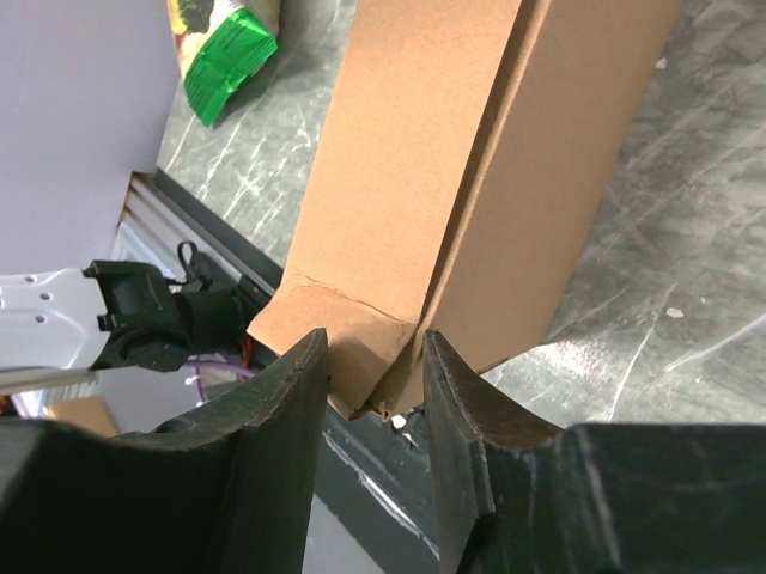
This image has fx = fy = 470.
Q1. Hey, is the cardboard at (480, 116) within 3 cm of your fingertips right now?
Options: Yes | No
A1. No

